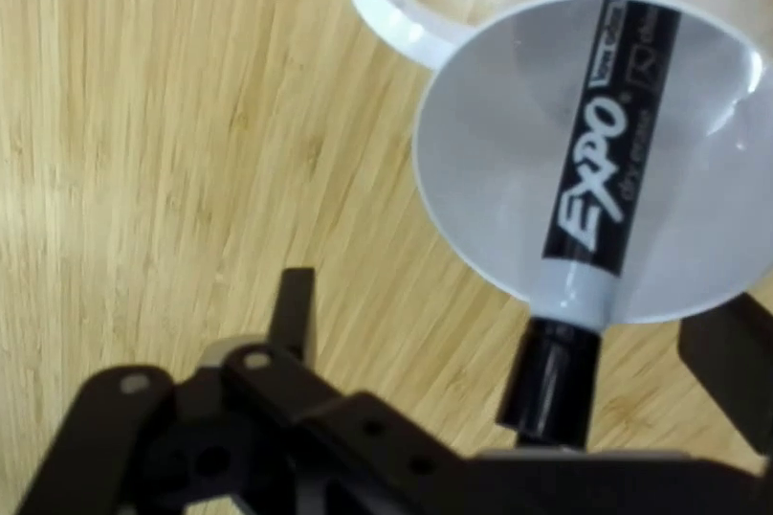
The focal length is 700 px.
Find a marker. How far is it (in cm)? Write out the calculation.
Position in the image: (548, 393)
Edges: (552, 216), (629, 234)
Apparent size = √((629 - 552)² + (234 - 216)²) = 79 px
Actual size ≈ 1.5 cm
Distance from the camera = focal length × actual size / apparent size = 700 × 1.5 / 79 = 13.3 cm
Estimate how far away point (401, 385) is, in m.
0.322
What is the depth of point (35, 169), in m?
0.347
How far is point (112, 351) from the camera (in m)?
0.416
